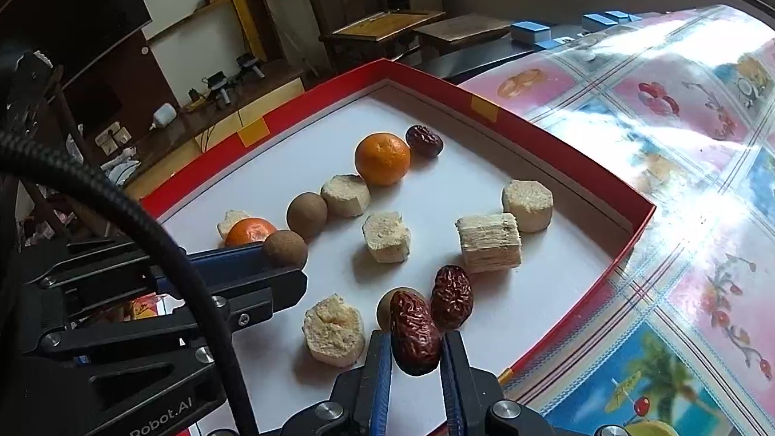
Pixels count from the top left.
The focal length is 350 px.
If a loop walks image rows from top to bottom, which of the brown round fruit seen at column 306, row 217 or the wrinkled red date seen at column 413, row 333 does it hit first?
the brown round fruit
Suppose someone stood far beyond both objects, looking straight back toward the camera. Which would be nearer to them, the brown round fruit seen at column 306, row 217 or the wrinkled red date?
the brown round fruit
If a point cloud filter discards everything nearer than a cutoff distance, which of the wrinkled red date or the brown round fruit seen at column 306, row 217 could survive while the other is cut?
the brown round fruit
